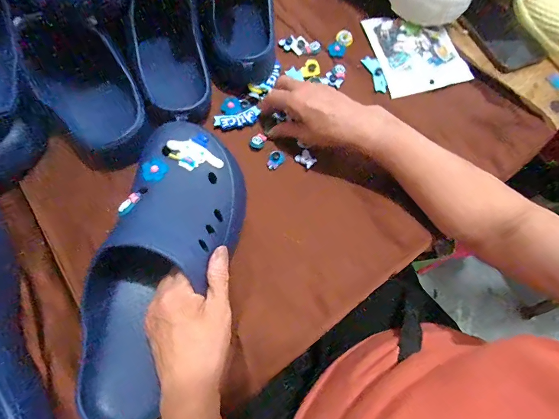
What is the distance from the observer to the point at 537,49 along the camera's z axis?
0.50 metres

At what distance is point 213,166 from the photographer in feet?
1.14

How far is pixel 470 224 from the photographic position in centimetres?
34.4

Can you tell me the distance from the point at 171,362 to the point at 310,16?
48.8 centimetres

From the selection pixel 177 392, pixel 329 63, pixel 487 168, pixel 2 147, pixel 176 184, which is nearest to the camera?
pixel 177 392

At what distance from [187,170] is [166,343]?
164mm

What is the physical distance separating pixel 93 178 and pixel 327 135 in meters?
0.28

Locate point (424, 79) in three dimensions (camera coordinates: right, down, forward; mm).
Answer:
(200, -180, 455)

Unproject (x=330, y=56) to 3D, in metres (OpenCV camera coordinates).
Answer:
(0.073, -0.220, 0.473)

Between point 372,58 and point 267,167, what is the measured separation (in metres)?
0.23

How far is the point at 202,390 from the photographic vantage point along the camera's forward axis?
0.26 m

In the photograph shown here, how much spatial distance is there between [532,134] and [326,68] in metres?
0.28

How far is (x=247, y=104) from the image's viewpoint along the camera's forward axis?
0.44 metres

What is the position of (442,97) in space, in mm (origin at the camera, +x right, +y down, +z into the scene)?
(214, -147, 433)

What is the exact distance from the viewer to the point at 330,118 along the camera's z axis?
13.83 inches

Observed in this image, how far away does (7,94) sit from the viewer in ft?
1.16

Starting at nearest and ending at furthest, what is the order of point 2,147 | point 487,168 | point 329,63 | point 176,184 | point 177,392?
point 177,392
point 176,184
point 2,147
point 487,168
point 329,63

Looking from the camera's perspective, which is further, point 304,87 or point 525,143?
point 525,143

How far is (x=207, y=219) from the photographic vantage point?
322 millimetres

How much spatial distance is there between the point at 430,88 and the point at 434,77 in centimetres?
1.6

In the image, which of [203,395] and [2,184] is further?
[2,184]

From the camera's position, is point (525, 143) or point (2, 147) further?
point (525, 143)

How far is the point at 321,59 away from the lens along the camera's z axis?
1.540 feet
